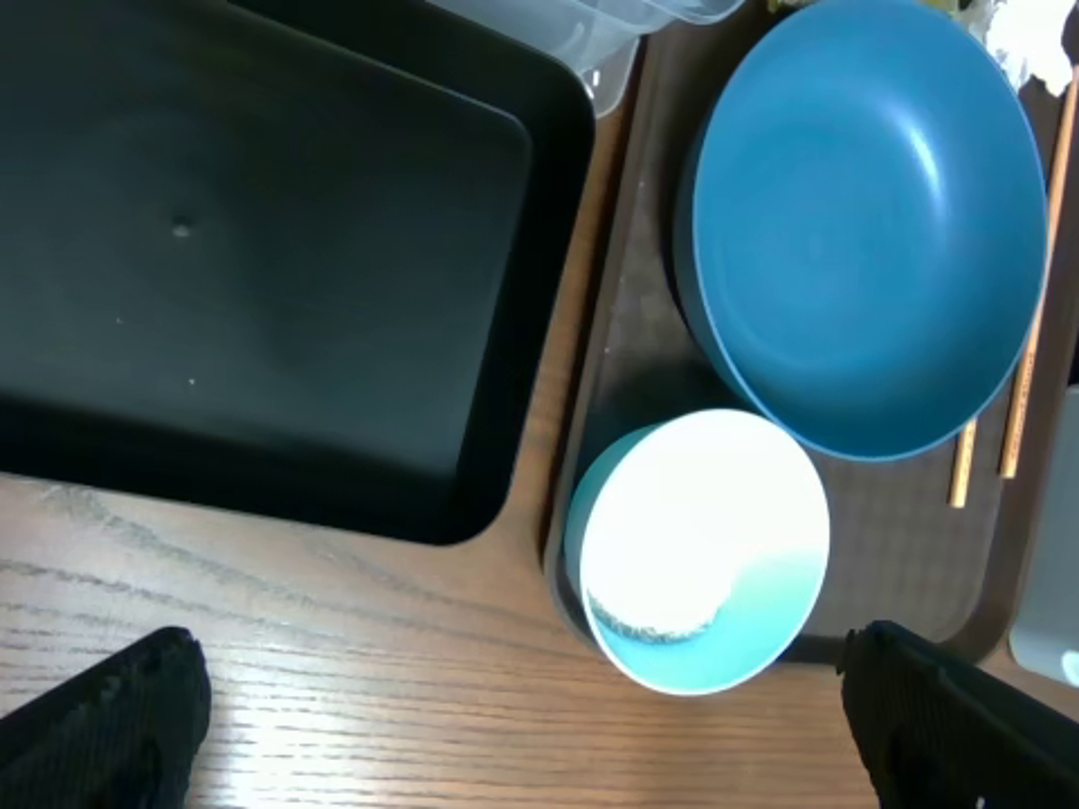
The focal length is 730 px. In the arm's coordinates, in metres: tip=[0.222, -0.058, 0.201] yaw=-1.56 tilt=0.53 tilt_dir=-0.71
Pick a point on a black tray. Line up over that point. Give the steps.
Black tray: pixel (187, 216)
Where the gripper would land: (326, 458)
Error right in the picture ≈ -0.049 m
Error up in the picture ≈ 0.091 m
Picture right, in the arm's axes = (cos(yaw), sin(yaw)) = (cos(-1.56), sin(-1.56)) = (0.011, -1.000)
Picture up, in the arm's axes = (-sin(yaw), cos(yaw)) = (1.000, 0.011)
Move = error right × picture right + error up × picture up = -0.049 × (0.011, -1.000) + 0.091 × (1.000, 0.011) = (0.090, 0.050) m
Target = tip + move = (0.222, -0.058) + (0.090, 0.050) = (0.312, -0.008) m
Distance to move = √(0.090² + 0.050²) = 0.103 m
Lined up before moving (within 0.02 m)? 0.103 ≥ 0.02, so no
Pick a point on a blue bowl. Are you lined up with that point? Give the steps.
Blue bowl: pixel (862, 223)
Where the gripper would land: (326, 458)
Error right in the picture ≈ 0.261 m
Error up in the picture ≈ 0.109 m
Picture right, in the arm's axes = (cos(yaw), sin(yaw)) = (cos(-1.56), sin(-1.56)) = (0.011, -1.000)
Picture up, in the arm's axes = (-sin(yaw), cos(yaw)) = (1.000, 0.011)
Move = error right × picture right + error up × picture up = 0.261 × (0.011, -1.000) + 0.109 × (1.000, 0.011) = (0.112, -0.260) m
Target = tip + move = (0.222, -0.058) + (0.112, -0.260) = (0.334, -0.318) m
Distance to move = √(0.112² + (-0.260)²) = 0.283 m
Lined up (within 0.02 m)? 0.283 ≥ 0.02, so no
